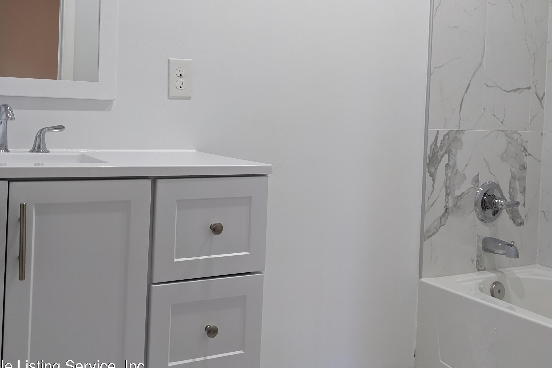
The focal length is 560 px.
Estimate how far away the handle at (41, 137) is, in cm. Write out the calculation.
Edge pixels: (30, 152), (64, 126)
Actual size ≈ 11.7 cm
Apparent size = √((64 - 30)² + (152 - 126)²) = 43 px
Depth = focal length · actual size / apparent size = 560 · 11.7 / 43 = 152.4 cm
